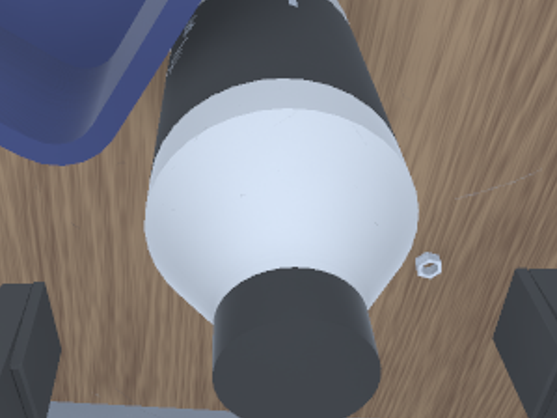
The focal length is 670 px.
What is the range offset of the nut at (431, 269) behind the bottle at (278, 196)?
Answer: 0.164 m
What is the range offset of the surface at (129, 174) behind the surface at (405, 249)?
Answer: 0.105 m
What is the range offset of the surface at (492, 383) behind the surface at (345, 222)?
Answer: 0.212 m
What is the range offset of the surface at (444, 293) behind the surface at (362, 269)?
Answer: 0.173 m
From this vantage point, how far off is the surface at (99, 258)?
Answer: 0.281 m
